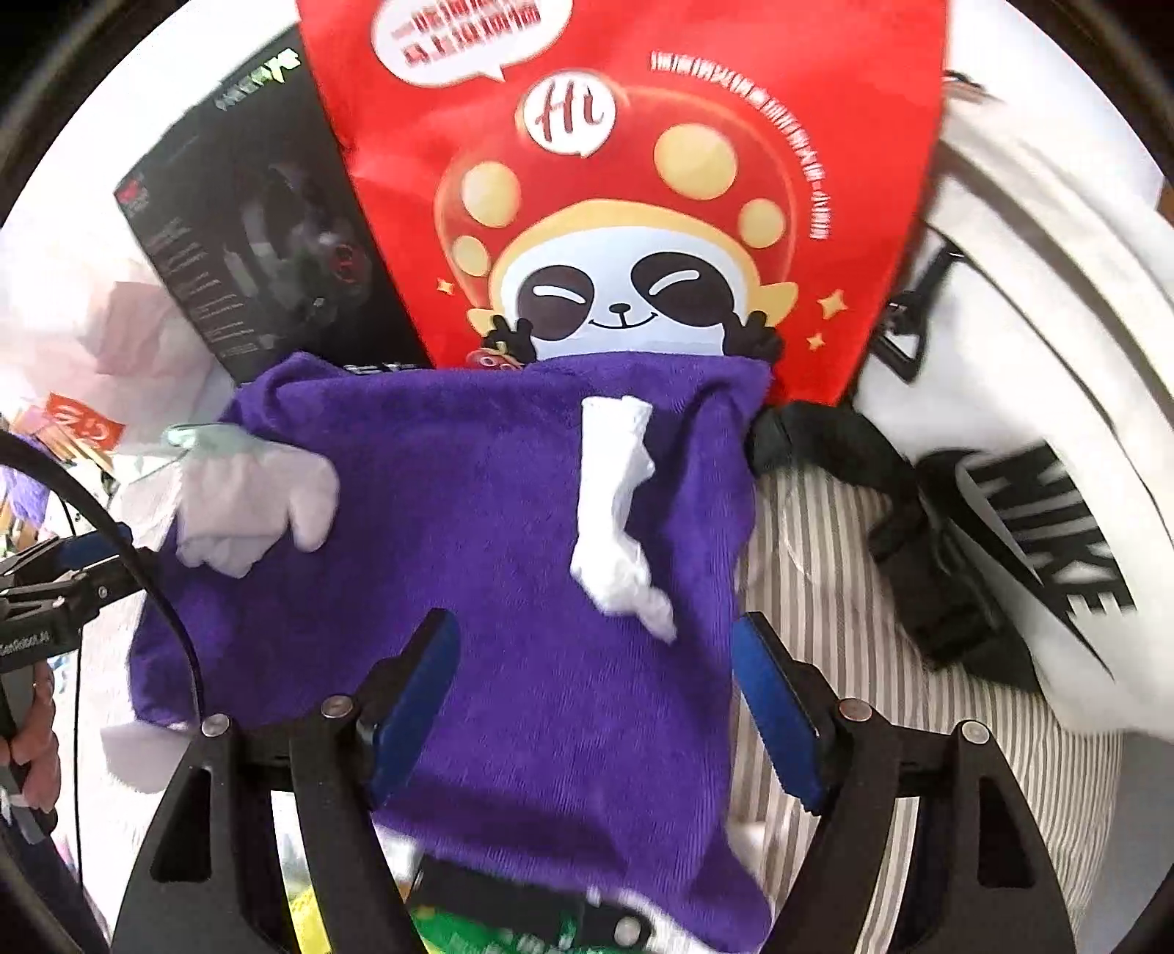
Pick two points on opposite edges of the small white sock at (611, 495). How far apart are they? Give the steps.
Real size ≈ 8.8 cm
Endpoints: (600, 397), (625, 615)
Apparent size = √((625 - 600)² + (615 - 397)²) = 219 px
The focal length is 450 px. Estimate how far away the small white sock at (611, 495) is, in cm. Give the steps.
Depth = focal length × real size / apparent size = 450 × 8.8 / 219 = 18.1 cm
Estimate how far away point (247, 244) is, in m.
0.166
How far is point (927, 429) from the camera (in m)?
0.157
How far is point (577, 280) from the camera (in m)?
0.172
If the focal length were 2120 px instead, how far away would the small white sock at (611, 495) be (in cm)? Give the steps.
Depth = focal length × real size / apparent size = 2120 × 8.8 / 219 = 85.2 cm
